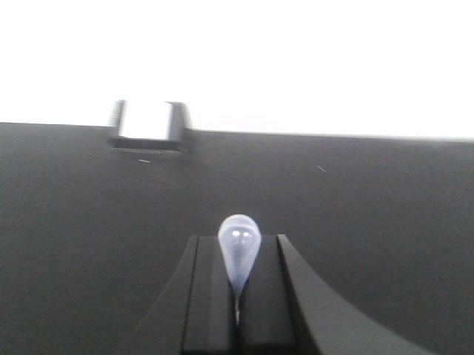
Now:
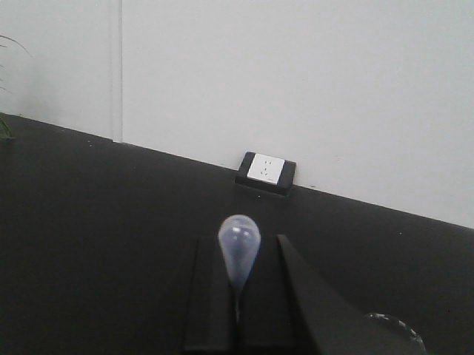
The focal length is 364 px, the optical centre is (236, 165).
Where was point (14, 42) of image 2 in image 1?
out of view
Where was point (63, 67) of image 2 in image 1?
out of view
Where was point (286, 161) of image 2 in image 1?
[171, 104]
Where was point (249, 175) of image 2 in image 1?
[127, 135]
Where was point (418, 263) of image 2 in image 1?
[344, 208]
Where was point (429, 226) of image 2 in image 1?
[354, 148]
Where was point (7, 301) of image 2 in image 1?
out of view
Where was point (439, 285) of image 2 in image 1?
[370, 235]
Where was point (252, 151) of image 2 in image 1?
[124, 99]
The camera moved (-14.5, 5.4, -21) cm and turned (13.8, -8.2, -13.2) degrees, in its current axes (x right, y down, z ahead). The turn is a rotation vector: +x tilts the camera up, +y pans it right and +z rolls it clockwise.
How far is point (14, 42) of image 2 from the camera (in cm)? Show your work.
In image 1: out of view, so can't triangulate
Depth by eye ≈ 114.6 cm
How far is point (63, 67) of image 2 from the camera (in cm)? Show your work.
In image 1: out of view, so can't triangulate
Depth by eye ≈ 111.8 cm
